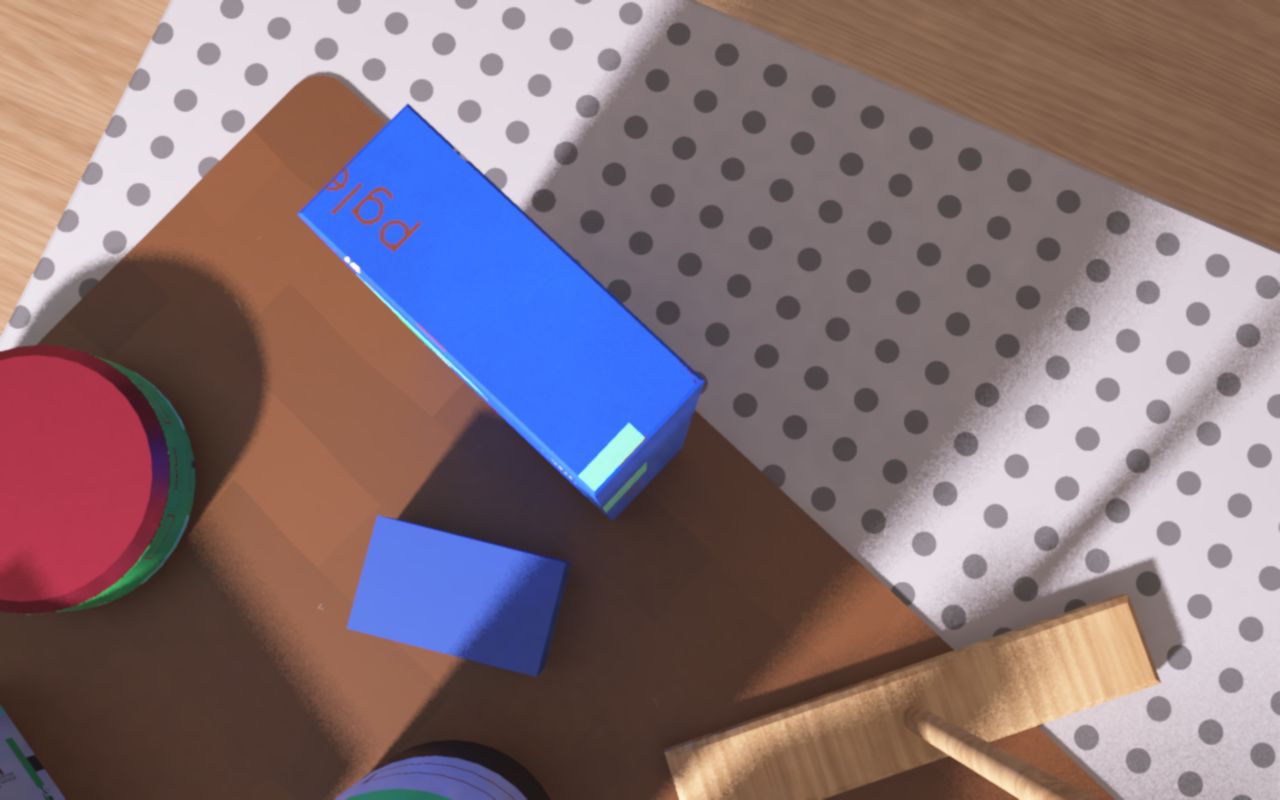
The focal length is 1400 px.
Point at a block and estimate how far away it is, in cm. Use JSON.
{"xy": [459, 596], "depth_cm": 43.5}
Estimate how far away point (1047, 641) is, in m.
0.455
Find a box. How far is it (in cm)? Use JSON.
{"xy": [509, 310], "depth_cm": 29.9}
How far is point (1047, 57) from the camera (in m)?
1.377
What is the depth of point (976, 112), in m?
1.370
